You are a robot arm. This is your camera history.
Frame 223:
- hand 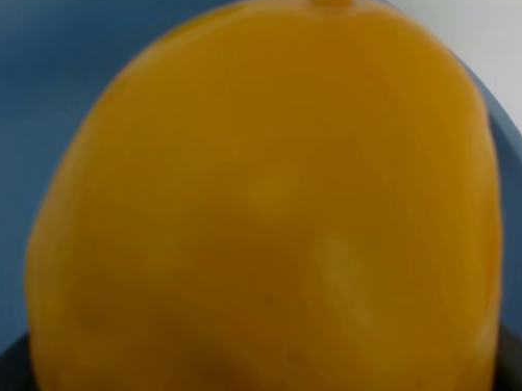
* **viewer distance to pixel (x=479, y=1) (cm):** 22.8
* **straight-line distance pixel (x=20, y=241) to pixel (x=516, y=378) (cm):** 17.8
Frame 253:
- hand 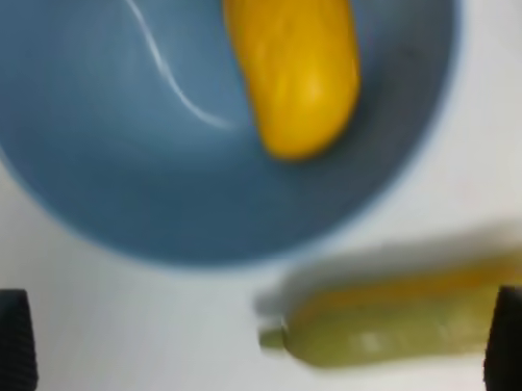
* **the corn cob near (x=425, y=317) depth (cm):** 31.1
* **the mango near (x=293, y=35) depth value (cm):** 27.3
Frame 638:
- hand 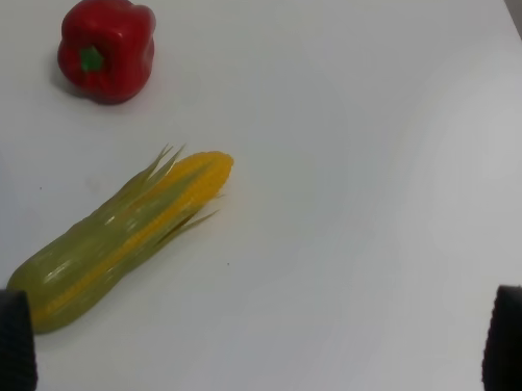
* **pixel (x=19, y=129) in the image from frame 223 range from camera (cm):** 21.3
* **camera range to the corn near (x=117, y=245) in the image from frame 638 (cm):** 41.0
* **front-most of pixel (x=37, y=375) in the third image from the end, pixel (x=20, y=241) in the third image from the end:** pixel (x=37, y=375) in the third image from the end
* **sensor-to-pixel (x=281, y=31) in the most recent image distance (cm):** 60.4
